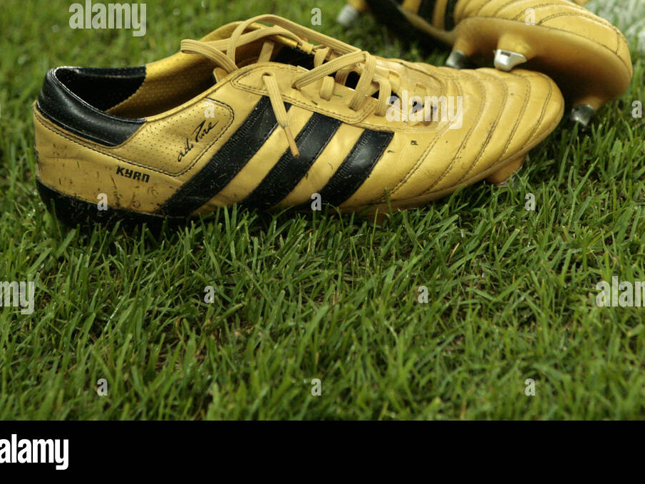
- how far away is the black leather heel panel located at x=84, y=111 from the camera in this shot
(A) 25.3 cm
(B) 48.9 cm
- B
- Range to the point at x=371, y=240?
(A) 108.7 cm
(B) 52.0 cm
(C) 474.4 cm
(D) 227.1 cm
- B
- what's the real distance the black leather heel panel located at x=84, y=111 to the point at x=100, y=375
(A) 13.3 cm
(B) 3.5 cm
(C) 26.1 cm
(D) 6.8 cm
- A
